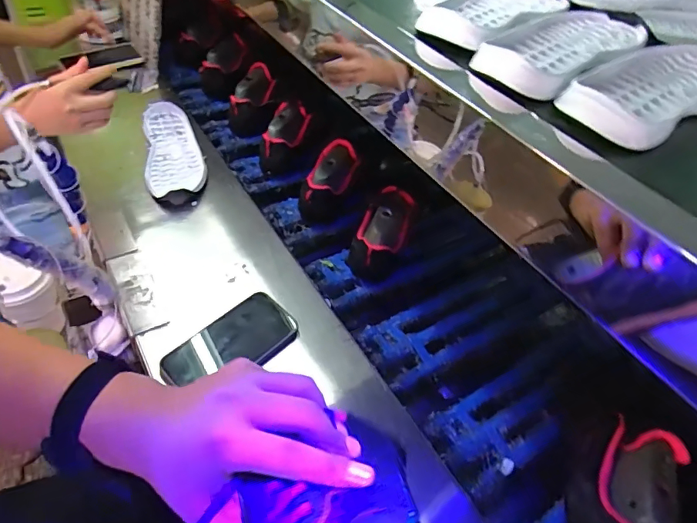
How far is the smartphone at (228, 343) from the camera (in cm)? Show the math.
Edge pixels: (169, 385), (281, 307)
Actual size parallel to the image plane ≈ 16.7 cm
Size in the image = √((281 - 169)² + (385 - 307)²) = 136 px
Focal length ≈ 470 px
Distance from the camera = focal length · actual size / size in the image = 470 · 16.7 / 136 = 57.7 cm
